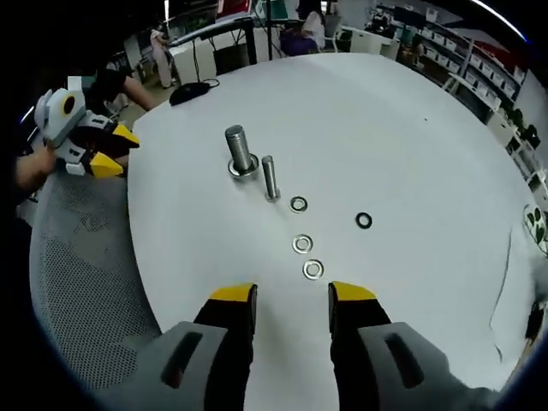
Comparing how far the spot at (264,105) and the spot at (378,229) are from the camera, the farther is the spot at (264,105).
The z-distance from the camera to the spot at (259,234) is one hundred seventy-five millimetres.
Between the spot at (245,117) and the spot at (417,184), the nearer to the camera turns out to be the spot at (417,184).
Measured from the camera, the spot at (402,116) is two hundred eighty-two millimetres away.
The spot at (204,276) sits one hundred fifty-four millimetres from the camera.
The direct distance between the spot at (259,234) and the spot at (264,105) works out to two hundred thirty-nine millimetres.
